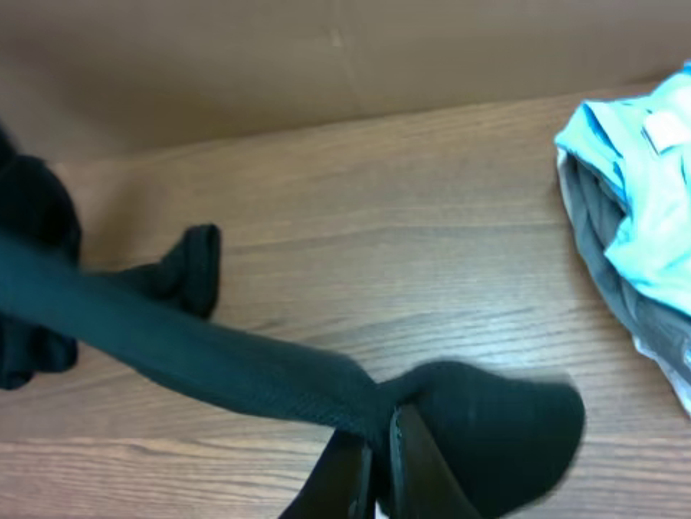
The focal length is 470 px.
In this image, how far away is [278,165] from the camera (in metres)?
0.60

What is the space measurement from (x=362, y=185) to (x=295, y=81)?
137 millimetres

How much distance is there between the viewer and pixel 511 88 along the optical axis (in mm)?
526

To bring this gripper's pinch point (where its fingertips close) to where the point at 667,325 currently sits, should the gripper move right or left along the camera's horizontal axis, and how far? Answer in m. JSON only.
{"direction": "right", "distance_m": 0.220}

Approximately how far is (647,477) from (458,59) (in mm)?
432

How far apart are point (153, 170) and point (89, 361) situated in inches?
10.13

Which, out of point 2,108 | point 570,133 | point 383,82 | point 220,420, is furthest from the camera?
point 2,108

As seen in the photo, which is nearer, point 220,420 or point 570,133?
point 570,133

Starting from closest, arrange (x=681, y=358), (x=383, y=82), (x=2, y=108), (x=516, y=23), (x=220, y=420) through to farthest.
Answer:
1. (x=681, y=358)
2. (x=516, y=23)
3. (x=220, y=420)
4. (x=383, y=82)
5. (x=2, y=108)

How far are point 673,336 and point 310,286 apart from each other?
1.121ft

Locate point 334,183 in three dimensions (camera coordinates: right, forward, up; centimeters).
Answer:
(-1.2, 56.4, 9.1)

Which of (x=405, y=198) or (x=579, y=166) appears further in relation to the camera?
(x=405, y=198)

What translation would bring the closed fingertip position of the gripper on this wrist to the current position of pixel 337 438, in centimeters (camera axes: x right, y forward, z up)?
(-0.8, -1.9, 0.6)

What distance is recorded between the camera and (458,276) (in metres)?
0.48

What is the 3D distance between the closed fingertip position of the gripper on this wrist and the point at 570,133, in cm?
38.4

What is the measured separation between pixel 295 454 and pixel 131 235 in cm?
35.4

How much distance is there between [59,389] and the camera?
557 mm

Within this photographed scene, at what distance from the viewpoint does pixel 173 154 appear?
0.65 m

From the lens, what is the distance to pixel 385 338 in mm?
475

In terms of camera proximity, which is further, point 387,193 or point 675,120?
point 387,193

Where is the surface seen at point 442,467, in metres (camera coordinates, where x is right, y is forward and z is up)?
(0.014, 0.065, -0.029)

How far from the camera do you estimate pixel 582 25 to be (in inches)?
17.26

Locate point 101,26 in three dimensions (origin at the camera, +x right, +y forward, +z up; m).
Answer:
(-0.232, 0.459, 0.222)

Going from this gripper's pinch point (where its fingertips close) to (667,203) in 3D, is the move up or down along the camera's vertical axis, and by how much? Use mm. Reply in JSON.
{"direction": "up", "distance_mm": 75}

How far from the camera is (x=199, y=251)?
558 mm

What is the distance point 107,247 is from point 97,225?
1.63 inches

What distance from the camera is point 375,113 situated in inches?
22.72
